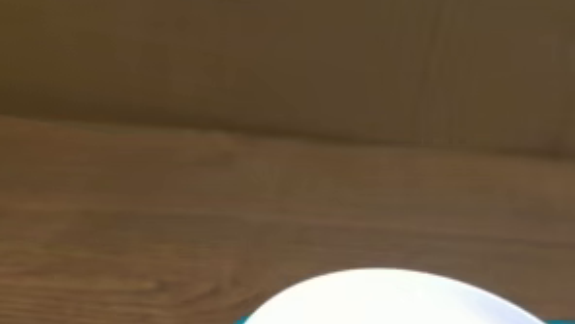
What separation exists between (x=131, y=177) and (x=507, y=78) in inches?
13.69

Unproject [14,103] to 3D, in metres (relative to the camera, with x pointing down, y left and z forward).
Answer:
(-0.058, 0.273, 0.619)

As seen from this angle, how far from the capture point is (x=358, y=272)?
0.353 m

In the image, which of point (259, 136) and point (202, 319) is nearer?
point (202, 319)

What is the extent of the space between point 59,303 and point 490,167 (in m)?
0.406

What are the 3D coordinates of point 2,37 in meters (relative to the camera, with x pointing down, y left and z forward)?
(-0.117, 0.269, 0.587)

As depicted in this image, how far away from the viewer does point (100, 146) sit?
0.569m

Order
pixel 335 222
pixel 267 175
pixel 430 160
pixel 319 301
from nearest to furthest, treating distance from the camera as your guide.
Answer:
pixel 319 301 < pixel 335 222 < pixel 267 175 < pixel 430 160

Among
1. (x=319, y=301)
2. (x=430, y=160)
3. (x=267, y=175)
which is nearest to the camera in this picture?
(x=319, y=301)

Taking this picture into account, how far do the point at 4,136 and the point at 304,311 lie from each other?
379mm

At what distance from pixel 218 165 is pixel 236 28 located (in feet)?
0.412

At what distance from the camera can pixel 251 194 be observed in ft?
1.683

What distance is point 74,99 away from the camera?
61.3 centimetres

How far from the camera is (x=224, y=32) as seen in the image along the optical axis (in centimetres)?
57.7

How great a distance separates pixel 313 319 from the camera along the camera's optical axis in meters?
0.332

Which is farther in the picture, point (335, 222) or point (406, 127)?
point (406, 127)

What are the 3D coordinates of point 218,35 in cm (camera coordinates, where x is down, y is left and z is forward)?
(-11.3, 6.4, 57.9)

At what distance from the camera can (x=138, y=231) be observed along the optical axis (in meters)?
0.447

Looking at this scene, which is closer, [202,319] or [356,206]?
[202,319]

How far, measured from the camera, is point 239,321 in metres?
0.370

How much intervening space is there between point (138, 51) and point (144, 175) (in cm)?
13.1

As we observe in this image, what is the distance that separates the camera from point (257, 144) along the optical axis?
601 mm

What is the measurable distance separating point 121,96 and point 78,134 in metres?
0.056
